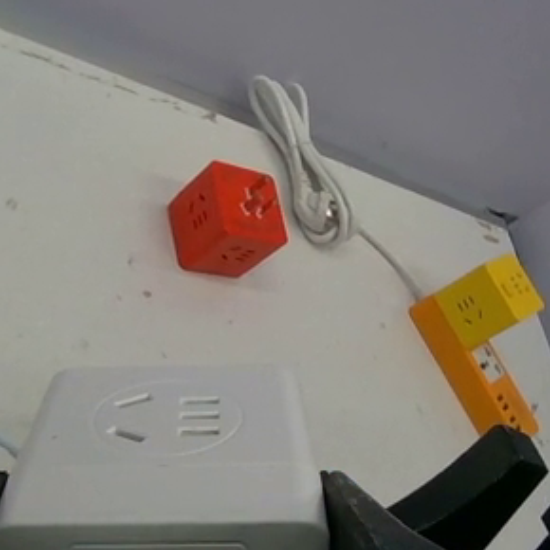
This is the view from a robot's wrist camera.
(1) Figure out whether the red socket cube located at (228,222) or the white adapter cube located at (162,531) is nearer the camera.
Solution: the white adapter cube
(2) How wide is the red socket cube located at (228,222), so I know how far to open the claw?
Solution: roughly 3.2 inches
